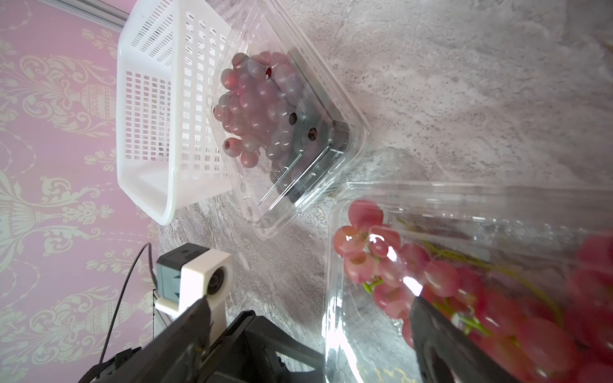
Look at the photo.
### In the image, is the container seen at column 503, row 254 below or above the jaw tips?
In the image, the container seen at column 503, row 254 is above the jaw tips.

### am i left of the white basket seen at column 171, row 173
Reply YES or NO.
NO

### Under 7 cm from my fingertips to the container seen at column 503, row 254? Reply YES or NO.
NO

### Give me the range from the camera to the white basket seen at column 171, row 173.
Somewhere near 21.8 cm.

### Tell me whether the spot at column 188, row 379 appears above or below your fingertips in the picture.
The spot at column 188, row 379 appears below the fingertips in the picture.

